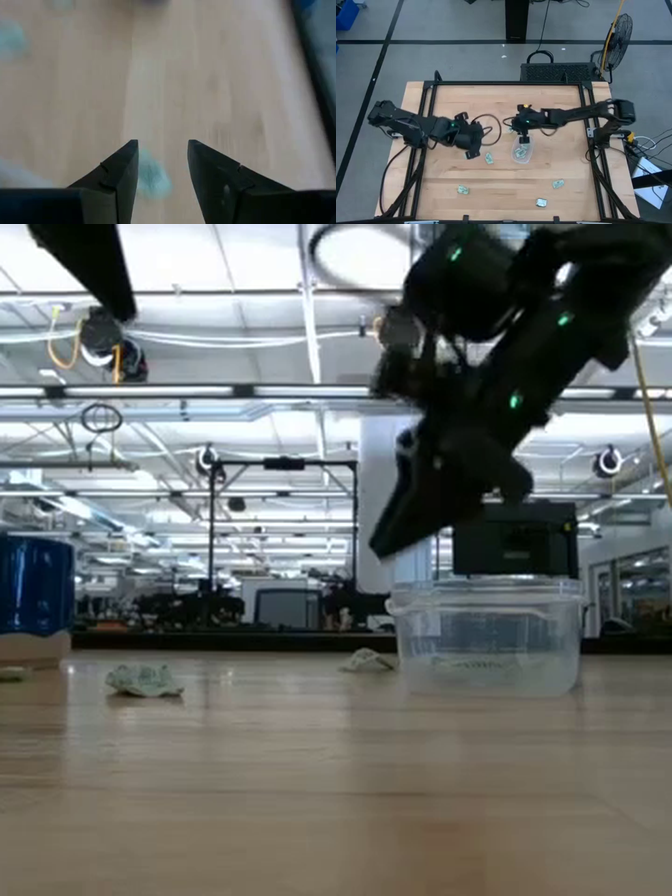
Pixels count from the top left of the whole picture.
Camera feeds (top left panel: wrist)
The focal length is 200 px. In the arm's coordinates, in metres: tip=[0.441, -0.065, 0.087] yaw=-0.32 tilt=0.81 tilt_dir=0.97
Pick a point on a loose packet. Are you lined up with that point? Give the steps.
Loose packet: at (153, 178)
Where the gripper would land, going straight down: (128, 170)
Offset right in the image ≈ 0.024 m
Offset up in the image ≈ -0.006 m
Image right, in the arm's axes = (cos(yaw), sin(yaw)) = (cos(-0.32), sin(-0.32)) = (0.949, -0.315)
Image up, in the arm's axes = (-sin(yaw), cos(yaw)) = (0.315, 0.949)
Move = offset right * image right + offset up * image up = 0.024 * (0.949, -0.315) + (-0.006) * (0.315, 0.949) = (0.021, -0.013) m
Goal = tip + move = (0.441, -0.065) + (0.021, -0.013) = (0.462, -0.078) m
Distance to move = sqrt(0.021^2 + (-0.013)^2) = 0.025 m
Lined up (within 0.02 m)? 0.025 >= 0.02, so no
